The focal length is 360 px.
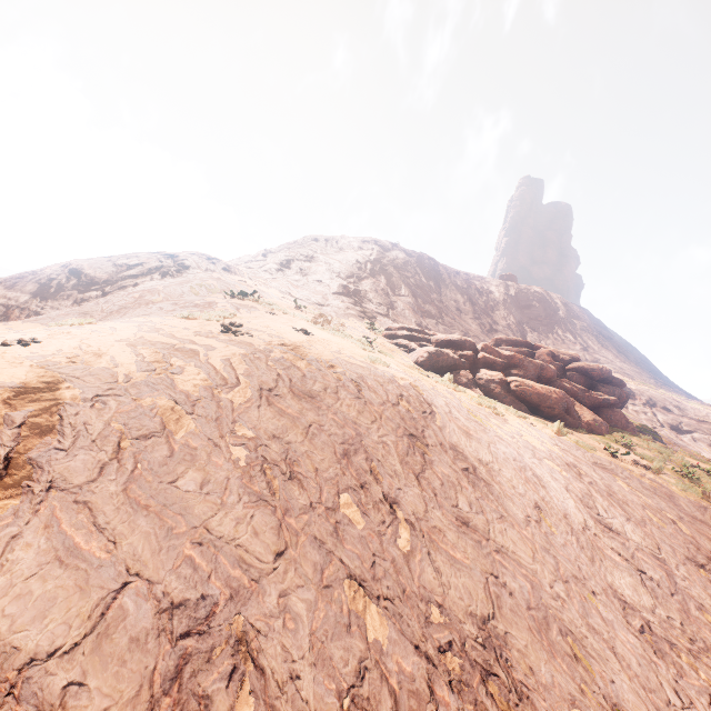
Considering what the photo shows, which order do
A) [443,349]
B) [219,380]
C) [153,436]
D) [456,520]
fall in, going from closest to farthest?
[153,436]
[456,520]
[219,380]
[443,349]

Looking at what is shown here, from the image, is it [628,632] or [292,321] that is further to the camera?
[292,321]

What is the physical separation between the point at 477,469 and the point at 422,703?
425 cm

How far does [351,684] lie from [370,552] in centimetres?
133

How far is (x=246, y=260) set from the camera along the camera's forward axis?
36.2 meters

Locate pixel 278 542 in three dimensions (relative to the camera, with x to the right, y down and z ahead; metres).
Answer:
(-0.83, 2.01, 3.82)

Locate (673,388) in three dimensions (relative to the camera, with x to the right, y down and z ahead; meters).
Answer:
(44.85, 4.62, 50.09)

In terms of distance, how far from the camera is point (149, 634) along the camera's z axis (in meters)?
2.67

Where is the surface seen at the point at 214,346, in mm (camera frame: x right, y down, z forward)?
(-2868, -193, 7254)

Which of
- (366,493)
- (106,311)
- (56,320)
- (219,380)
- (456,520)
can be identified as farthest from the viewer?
(106,311)

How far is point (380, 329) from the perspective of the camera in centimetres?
2202

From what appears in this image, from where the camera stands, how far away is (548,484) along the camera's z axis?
7.70 m

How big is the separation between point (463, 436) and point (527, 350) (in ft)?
56.2

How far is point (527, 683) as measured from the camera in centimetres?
376

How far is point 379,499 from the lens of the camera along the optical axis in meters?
5.10

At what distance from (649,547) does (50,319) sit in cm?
1838

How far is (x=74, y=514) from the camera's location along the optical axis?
10.1 ft

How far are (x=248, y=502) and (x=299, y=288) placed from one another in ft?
80.7

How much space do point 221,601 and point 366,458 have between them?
302 cm

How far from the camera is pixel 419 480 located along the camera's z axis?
587 cm

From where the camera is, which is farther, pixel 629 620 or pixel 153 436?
pixel 629 620

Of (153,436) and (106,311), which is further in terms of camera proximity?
(106,311)

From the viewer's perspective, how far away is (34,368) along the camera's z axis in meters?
4.59
